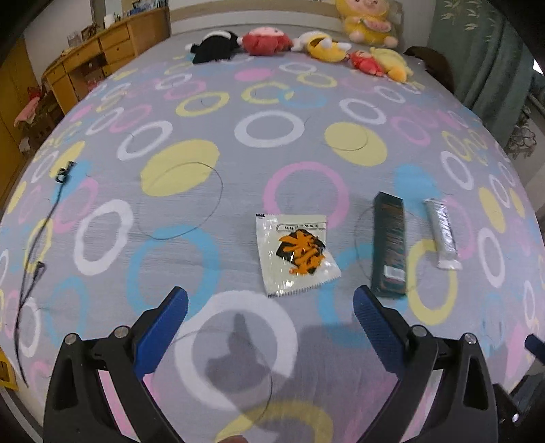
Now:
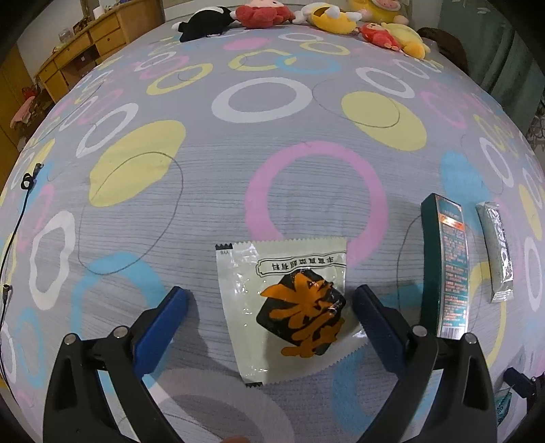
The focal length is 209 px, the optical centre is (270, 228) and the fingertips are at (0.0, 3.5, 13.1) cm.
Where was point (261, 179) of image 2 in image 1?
[272, 183]
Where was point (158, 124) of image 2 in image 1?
[195, 142]
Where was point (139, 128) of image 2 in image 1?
[179, 143]
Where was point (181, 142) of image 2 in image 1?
[217, 158]
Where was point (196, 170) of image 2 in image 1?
[230, 177]
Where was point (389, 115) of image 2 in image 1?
[358, 140]
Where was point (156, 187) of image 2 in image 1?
[202, 186]
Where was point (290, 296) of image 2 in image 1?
[294, 241]
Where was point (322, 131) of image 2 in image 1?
[309, 154]
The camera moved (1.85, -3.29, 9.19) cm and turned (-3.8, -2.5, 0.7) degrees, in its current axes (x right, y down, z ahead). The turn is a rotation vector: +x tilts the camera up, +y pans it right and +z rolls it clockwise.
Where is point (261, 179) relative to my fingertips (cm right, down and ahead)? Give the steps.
Match in image 1: (272, 183)
Lens distortion: small
Corrected for the turn = (272, 183) rotated by (3.8, 2.5, -0.7) degrees = (281, 168)
Shift in x = 281 − 261 = 20 px
Pixels from centre = 281 − 270 = 11 px
Depth = (focal length × move right − pixels from centre × move ahead) / shift = (209 × 1.85 − 11 × 9.19) / 20 = (386.65 − 101.09) / 20 = 285.56 / 20 = 14.3 cm
Right of the camera = (x − centre x) × depth / focal length = (261 − 270) × 14.3 / 209 = -0.6 cm
Down from the camera = (y − centre y) × depth / focal length = (179 − 228) × 14.3 / 209 = -3.4 cm
From the fingertips = (right, down, depth) − fingertips = (-0.6, -3.4, 14.3) − (0.0, 3.5, 13.1) = (-0.6, -6.9, 1.2) cm
Would the fingertips close on that exact spot? no
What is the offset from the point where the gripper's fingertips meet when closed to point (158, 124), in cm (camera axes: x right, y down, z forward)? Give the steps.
Match in image 1: (195, 142)
Lens distortion: too large to triangulate
Estimated depth ≈ 17.7 cm
Right of the camera ≈ -11.8 cm
Down from the camera ≈ -11.0 cm
From the fingertips = (right, down, depth) − fingertips = (-11.8, -11.0, 17.7) − (0.0, 3.5, 13.1) = (-11.8, -14.5, 4.6) cm
Would the fingertips close on that exact spot? no
